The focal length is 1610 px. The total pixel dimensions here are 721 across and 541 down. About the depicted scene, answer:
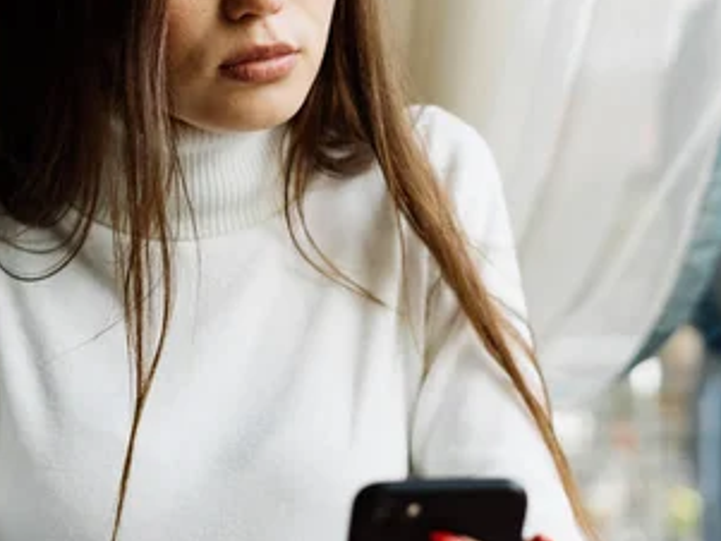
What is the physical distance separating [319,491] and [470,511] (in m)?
0.40

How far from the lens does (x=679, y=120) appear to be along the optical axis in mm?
1426

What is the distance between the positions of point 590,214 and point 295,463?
1.72ft

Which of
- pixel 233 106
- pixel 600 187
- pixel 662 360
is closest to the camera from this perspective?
pixel 233 106

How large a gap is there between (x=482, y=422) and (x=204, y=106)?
0.92 feet

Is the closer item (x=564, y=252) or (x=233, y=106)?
(x=233, y=106)

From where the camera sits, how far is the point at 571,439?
210 cm

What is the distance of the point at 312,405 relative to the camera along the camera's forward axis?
1111mm

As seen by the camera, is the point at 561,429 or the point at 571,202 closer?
the point at 571,202

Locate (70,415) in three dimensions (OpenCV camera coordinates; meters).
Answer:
(-0.20, 0.10, 1.10)

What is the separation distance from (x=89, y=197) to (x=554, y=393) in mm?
590

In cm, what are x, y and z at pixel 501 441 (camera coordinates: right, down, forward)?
(9, 11, 107)

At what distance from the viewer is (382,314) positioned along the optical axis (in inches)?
45.2

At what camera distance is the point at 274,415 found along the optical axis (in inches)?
43.7

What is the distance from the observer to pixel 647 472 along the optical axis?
2097 millimetres

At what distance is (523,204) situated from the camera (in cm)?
154

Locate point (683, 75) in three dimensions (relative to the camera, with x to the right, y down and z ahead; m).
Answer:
(0.29, -0.17, 1.42)

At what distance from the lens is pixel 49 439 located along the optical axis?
1.09 m

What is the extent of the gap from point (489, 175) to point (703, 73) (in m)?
0.30

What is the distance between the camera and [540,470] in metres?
1.06

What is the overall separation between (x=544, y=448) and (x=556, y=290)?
479 millimetres

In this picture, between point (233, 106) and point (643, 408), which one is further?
point (643, 408)

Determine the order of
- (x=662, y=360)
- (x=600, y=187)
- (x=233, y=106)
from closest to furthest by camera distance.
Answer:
1. (x=233, y=106)
2. (x=600, y=187)
3. (x=662, y=360)
